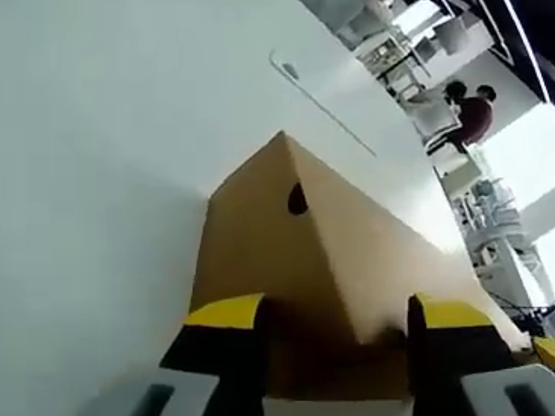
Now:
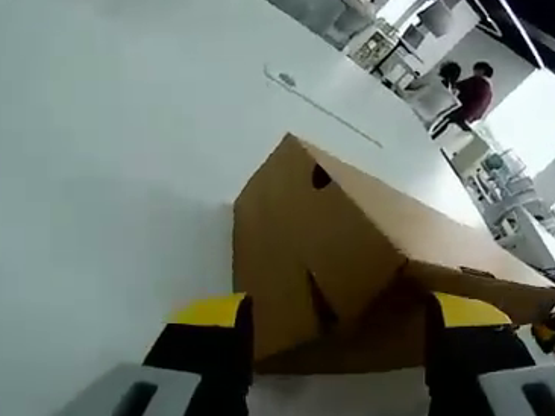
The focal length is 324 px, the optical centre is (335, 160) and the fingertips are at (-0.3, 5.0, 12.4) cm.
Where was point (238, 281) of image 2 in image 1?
[200, 287]
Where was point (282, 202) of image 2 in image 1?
[262, 209]
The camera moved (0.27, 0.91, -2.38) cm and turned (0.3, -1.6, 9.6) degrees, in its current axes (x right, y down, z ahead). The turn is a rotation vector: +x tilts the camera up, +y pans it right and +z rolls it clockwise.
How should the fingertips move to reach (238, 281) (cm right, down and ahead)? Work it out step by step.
Match in image 1: (200, 287)
Lens distortion: too large to triangulate
Estimated depth ≈ 21.6 cm
Right of the camera ≈ -7.0 cm
Down from the camera ≈ 8.8 cm
From the fingertips = (right, down, depth) − fingertips = (-7.0, 8.8, 21.6) − (-0.3, 5.0, 12.4) = (-6.7, 3.8, 9.2) cm
Between the fingers? no
